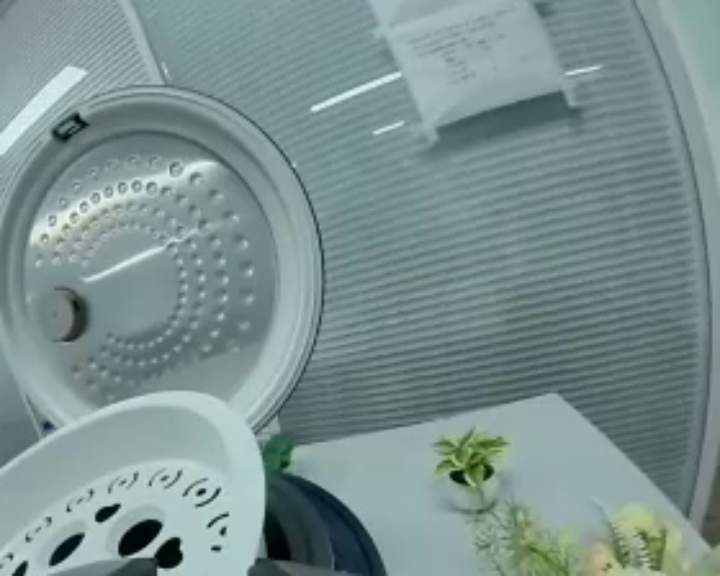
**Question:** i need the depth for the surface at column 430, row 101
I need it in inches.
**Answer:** The picture puts the surface at column 430, row 101 at a depth of 33.5 inches.

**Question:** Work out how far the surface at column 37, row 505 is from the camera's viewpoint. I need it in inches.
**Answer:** The picture puts the surface at column 37, row 505 at a depth of 5.6 inches.

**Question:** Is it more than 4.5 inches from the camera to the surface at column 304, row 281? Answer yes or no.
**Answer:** Yes.

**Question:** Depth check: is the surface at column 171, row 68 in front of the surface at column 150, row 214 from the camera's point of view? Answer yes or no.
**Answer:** No.

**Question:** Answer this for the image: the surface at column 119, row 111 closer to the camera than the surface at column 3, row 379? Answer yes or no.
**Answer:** Yes.

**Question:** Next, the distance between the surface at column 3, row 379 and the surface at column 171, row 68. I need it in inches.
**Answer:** The 3D distance between the surface at column 3, row 379 and the surface at column 171, row 68 comes to 55.9 inches.

